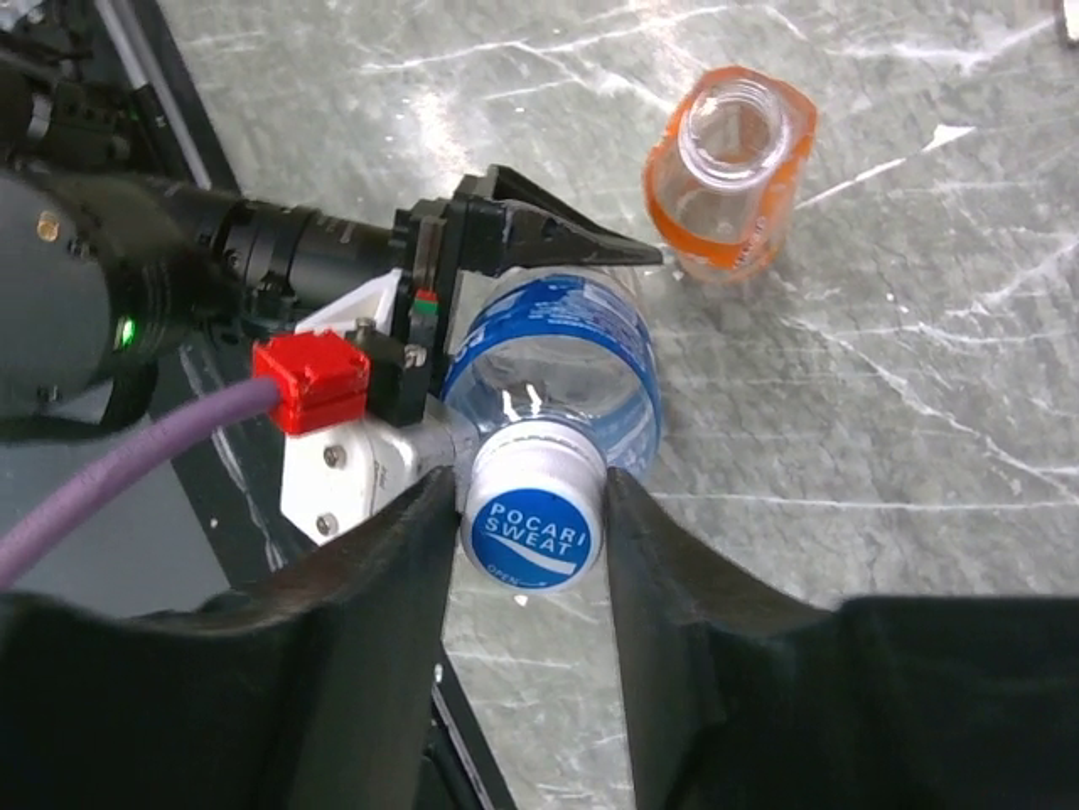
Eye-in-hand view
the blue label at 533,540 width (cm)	2.4
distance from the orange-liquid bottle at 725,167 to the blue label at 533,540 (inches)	4.9
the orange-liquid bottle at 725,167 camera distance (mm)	193
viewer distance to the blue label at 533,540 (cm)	13.6
